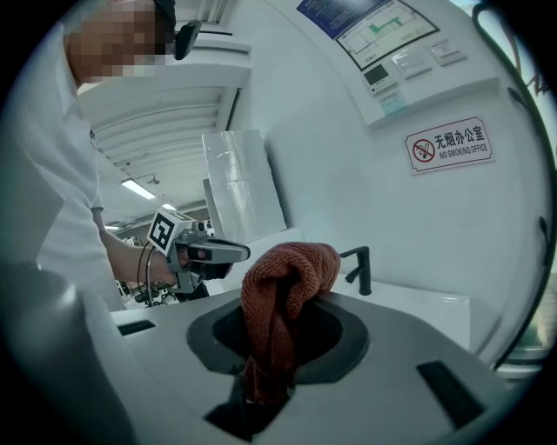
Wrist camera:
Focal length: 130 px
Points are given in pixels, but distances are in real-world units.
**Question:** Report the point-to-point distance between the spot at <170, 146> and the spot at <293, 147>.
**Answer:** Approximately 2255 mm.

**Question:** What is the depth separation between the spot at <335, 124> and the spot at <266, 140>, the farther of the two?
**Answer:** by 420 mm

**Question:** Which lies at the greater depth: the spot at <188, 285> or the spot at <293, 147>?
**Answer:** The spot at <293, 147> is further.

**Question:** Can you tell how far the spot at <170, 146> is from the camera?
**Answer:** About 1609 mm.

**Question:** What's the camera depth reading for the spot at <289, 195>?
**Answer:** I'd estimate 797 mm.

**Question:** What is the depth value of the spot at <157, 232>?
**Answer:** It's 183 mm away.

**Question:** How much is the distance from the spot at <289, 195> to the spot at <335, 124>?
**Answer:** About 462 mm apart.

